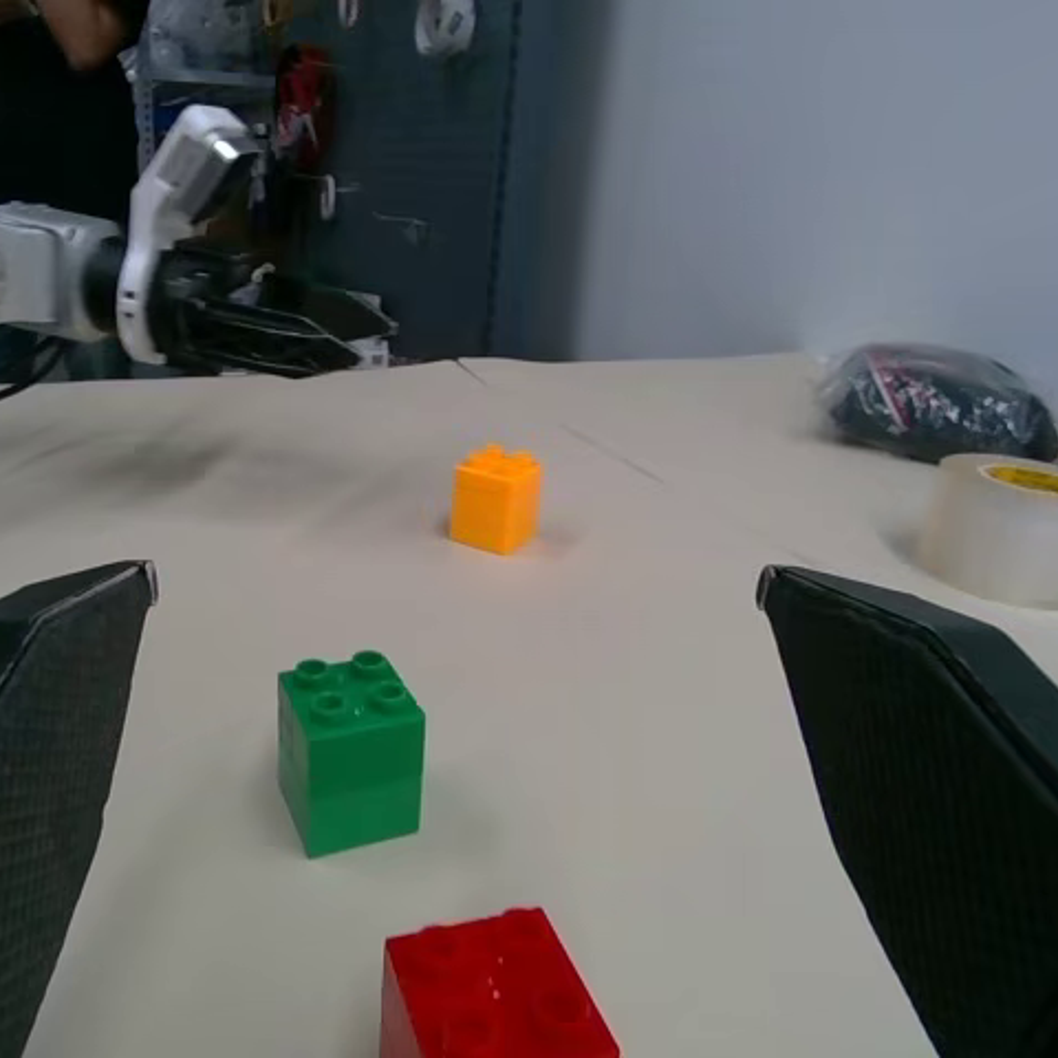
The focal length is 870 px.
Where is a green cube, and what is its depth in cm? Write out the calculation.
Pixel: (353, 750)
Endpoints: (351, 657), (351, 847)
Apparent size = 847 - 657 = 190 px
Physical size: about 4.9 cm
Distance = focal length * physical size / apparent size = 870 * 4.9 / 190 = 22.4 cm
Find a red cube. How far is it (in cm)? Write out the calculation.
Pixel: (501, 992)
Endpoints: (384, 983), (585, 983)
Apparent size = 585 - 384 = 201 px
Physical size: about 3.4 cm
Distance = focal length * physical size / apparent size = 870 * 3.4 / 201 = 14.7 cm
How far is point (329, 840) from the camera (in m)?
0.22
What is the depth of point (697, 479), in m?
0.52
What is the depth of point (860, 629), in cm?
8.2
